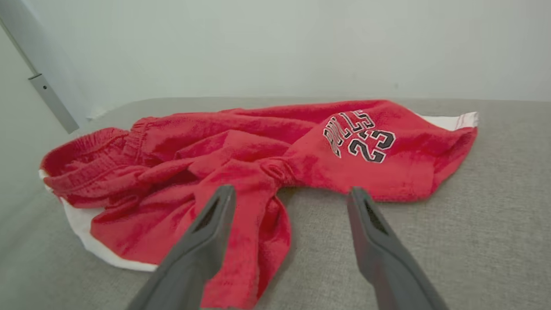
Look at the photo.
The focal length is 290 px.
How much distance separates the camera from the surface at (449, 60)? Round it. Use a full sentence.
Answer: From where the picture was taken, the surface at (449, 60) is about 53 centimeters away.
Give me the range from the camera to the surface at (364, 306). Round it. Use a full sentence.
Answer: The surface at (364, 306) has a depth from the camera of 15 centimeters.
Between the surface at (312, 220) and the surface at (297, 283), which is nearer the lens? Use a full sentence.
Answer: Comparing how far the surface at (297, 283) and the surface at (312, 220) are from the camera, the nearer is the surface at (297, 283).
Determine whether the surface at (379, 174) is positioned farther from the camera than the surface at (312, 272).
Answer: yes
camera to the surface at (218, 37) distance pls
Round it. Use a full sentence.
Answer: In this image, the depth of the surface at (218, 37) is roughly 72 centimeters.
